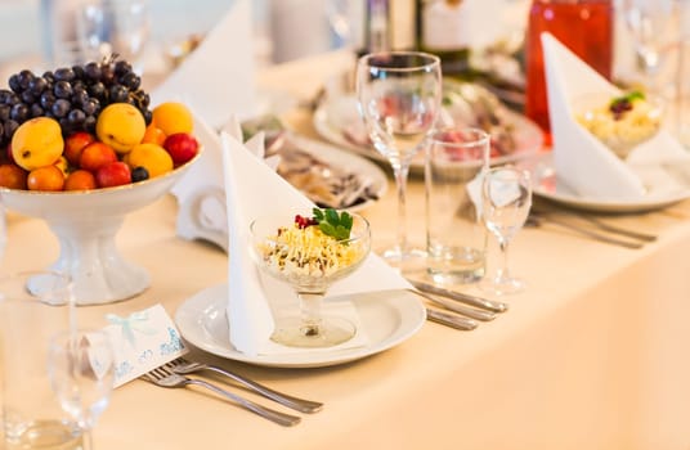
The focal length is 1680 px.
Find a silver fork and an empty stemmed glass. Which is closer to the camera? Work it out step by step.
Silver fork: at (243, 403), depth ≈ 142.7 cm
Empty stemmed glass: at (398, 118), depth ≈ 170.9 cm
Compare the depths: 142.7 < 170.9
Answer: silver fork
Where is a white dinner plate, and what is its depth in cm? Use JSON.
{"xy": [371, 310], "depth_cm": 158.3}
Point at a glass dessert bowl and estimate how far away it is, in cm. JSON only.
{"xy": [310, 268], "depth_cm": 147.7}
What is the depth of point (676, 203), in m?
1.91
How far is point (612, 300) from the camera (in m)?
1.72
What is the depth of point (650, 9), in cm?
218.2
